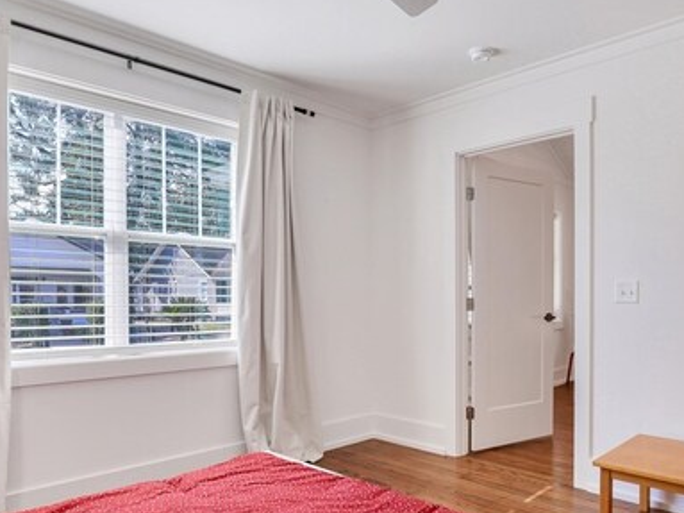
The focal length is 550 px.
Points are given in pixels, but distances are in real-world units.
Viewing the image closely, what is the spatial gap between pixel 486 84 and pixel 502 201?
865 millimetres

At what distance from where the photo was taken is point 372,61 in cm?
350

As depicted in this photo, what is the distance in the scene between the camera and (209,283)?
363cm

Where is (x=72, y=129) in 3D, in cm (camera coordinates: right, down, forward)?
(-143, -67, 312)

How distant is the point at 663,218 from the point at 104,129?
10.2ft

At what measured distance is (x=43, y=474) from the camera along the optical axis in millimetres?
2827

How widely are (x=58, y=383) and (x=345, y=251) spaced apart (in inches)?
85.7

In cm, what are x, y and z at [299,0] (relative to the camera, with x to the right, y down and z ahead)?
(-20, -124, 281)

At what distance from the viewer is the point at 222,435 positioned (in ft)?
11.5

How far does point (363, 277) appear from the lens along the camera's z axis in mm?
4435

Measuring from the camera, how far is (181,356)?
3.36 metres

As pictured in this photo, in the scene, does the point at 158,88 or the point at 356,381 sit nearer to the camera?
the point at 158,88

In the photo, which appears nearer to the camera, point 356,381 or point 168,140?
point 168,140

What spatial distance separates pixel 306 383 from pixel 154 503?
2095 mm

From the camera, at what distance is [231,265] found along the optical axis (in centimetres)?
372

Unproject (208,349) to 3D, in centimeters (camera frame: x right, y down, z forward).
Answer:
(-85, 60, 355)

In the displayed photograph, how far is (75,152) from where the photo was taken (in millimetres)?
3118

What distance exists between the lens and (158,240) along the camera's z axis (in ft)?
11.1

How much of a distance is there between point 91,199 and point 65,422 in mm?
1202

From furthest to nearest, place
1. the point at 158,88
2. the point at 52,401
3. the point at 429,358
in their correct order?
the point at 429,358 → the point at 158,88 → the point at 52,401

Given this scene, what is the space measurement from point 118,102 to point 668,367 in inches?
132

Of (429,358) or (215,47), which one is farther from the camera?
(429,358)

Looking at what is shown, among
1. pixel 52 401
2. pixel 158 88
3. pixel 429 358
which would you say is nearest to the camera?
pixel 52 401
